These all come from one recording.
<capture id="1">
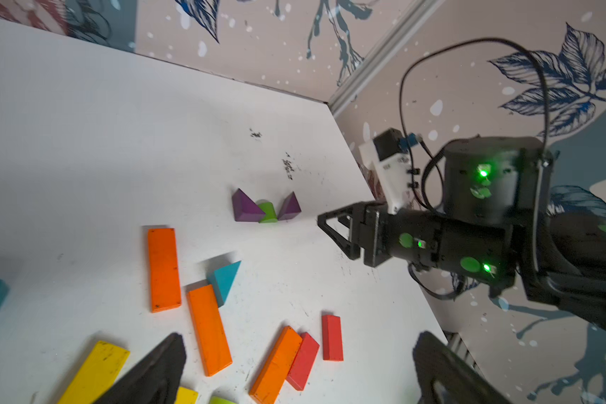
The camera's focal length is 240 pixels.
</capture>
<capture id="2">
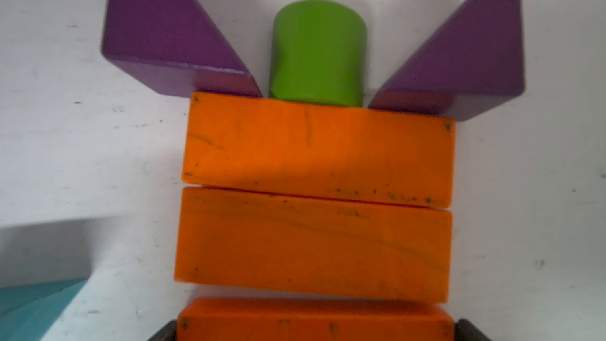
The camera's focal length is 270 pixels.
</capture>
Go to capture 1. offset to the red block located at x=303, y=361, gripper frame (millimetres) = 6 to the right, 237 down, 142 forward
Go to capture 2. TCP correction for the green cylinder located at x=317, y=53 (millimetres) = 1 to the left, 84 up
